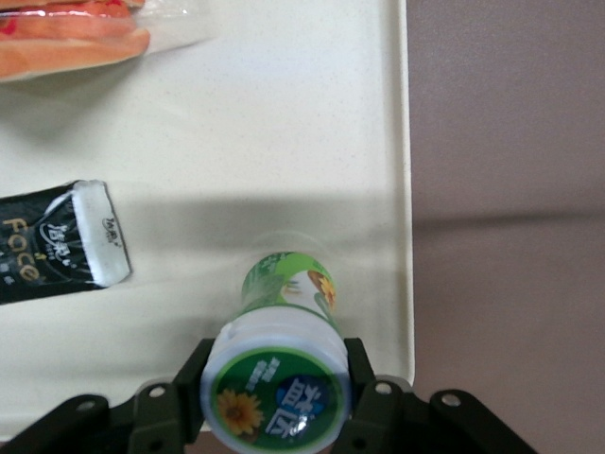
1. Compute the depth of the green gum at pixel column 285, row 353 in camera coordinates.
12.0 cm
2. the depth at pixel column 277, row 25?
17.3 cm
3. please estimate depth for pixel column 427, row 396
22.1 cm
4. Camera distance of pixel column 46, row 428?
9.0 cm
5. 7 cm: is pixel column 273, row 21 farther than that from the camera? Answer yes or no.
Yes
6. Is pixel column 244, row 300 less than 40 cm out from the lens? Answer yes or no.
Yes
